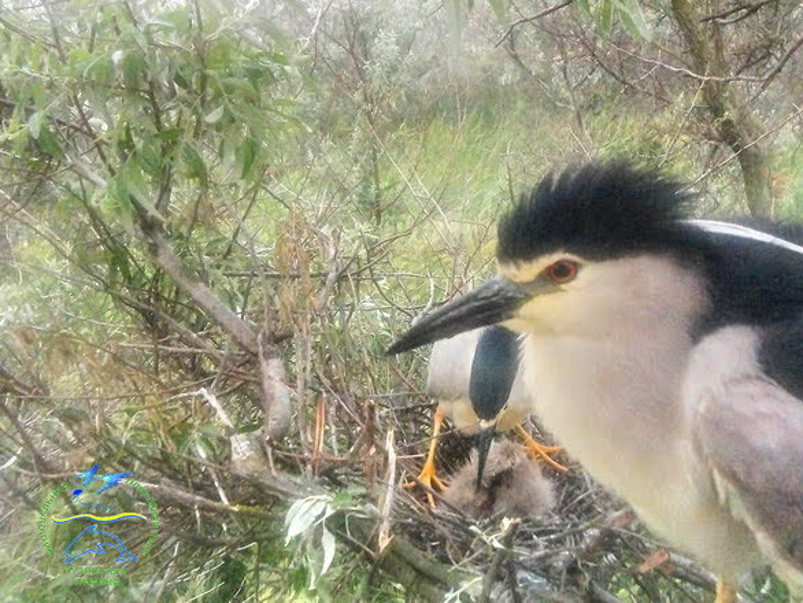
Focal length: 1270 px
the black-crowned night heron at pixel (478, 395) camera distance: 130.6 cm
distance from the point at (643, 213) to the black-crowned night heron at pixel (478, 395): 45.5 cm
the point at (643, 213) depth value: 89.6 cm
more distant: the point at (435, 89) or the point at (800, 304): the point at (435, 89)
